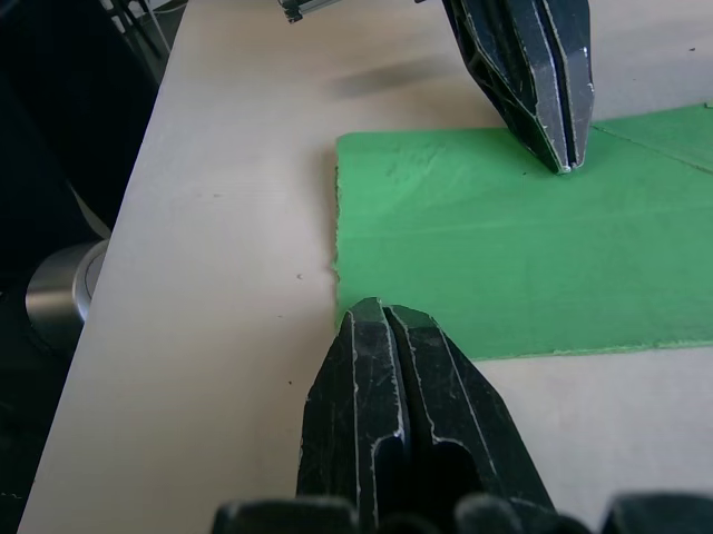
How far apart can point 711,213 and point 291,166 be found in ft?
0.386

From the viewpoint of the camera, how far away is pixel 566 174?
0.122 metres

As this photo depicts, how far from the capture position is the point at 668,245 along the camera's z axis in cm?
10.4

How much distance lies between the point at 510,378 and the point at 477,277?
26 millimetres

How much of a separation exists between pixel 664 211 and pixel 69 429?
15.7cm

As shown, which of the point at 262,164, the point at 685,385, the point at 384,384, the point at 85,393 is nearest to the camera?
the point at 384,384

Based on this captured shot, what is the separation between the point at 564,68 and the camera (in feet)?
0.364

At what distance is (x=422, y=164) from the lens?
0.428 ft

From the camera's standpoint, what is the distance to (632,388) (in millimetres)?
88

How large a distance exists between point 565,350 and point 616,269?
2.5cm

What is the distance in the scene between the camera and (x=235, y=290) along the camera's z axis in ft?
0.391

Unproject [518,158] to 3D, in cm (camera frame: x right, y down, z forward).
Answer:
(4.8, -3.1, 12.8)

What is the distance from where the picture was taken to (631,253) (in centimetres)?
10.4

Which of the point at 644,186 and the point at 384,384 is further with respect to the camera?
the point at 644,186

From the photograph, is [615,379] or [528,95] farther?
[528,95]

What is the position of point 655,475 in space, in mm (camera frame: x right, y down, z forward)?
(56, 40, 80)

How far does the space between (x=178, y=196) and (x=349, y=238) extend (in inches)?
2.59

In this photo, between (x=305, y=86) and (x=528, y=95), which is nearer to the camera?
(x=528, y=95)

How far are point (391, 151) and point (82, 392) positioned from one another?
107 mm

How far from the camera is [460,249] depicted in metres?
0.113

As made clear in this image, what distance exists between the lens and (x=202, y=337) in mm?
112

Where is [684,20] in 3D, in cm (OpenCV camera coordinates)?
(11.8, -8.8, 15.5)

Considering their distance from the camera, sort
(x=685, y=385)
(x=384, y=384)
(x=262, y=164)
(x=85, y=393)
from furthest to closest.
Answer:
(x=262, y=164), (x=85, y=393), (x=685, y=385), (x=384, y=384)
